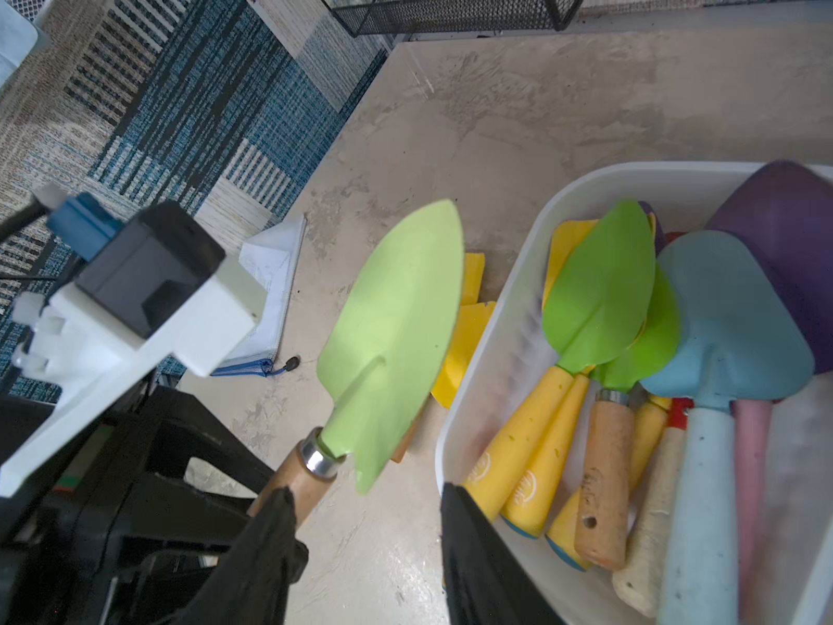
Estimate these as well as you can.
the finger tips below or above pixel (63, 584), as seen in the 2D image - above
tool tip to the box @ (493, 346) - 18 cm
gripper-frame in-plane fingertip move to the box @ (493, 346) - right 9 cm; down 4 cm
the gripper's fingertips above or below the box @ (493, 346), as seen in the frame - below
